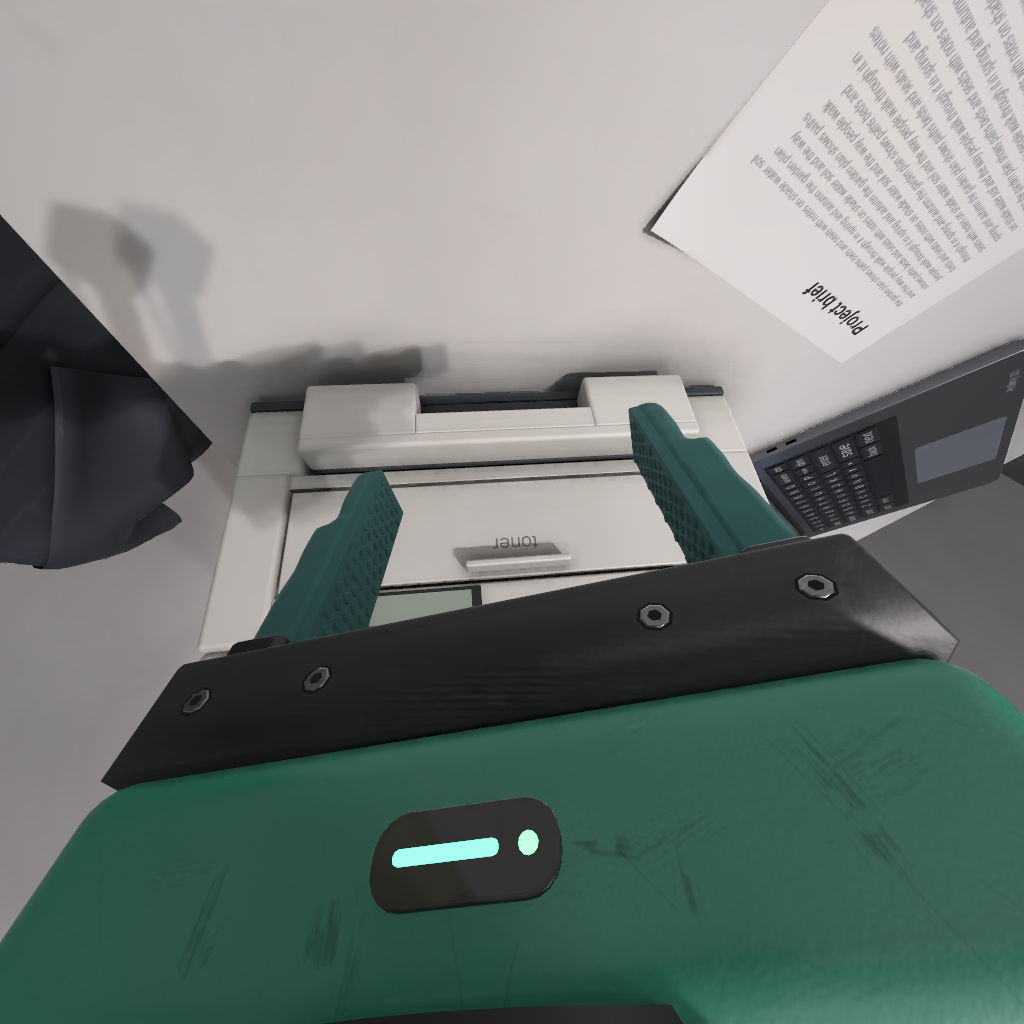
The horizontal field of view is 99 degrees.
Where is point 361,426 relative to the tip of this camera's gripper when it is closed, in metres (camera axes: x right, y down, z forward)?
(-0.089, -0.035, 0.108)

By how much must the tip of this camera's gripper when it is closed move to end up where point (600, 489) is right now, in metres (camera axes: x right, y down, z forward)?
(0.058, 0.002, 0.125)

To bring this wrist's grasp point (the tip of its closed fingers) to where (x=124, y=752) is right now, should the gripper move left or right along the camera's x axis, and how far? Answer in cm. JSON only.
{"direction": "left", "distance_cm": 5.5}

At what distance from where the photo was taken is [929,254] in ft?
0.816

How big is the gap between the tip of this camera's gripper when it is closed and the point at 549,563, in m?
0.108

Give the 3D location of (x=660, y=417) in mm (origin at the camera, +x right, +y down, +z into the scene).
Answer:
(44, -28, 128)

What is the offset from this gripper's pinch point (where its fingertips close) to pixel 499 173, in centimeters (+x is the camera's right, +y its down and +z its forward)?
(-0.4, -13.4, 4.0)

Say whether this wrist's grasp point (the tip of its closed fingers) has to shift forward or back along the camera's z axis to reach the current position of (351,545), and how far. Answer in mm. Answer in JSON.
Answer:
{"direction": "back", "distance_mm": 33}

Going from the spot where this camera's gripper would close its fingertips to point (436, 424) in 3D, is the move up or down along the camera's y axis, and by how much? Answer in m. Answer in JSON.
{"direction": "up", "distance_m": 0.037}

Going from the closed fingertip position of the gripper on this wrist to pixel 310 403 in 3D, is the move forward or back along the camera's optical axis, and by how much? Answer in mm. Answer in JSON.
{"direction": "forward", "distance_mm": 114}

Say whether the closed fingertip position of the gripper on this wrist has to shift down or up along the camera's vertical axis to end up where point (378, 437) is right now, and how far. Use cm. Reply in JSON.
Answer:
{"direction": "up", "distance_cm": 2.7}

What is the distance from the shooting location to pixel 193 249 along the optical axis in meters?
0.208

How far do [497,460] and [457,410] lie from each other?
0.166ft

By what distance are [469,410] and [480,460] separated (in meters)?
0.045

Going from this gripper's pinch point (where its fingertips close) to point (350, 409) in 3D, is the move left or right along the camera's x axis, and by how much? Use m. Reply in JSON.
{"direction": "left", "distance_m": 0.098}

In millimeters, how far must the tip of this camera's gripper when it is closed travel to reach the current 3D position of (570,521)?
122

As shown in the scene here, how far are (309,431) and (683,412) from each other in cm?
23.4

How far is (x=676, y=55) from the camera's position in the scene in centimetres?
16.3

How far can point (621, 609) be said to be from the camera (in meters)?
0.061

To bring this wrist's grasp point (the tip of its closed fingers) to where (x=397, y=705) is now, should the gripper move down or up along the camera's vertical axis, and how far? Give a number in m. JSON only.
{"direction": "down", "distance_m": 0.043}
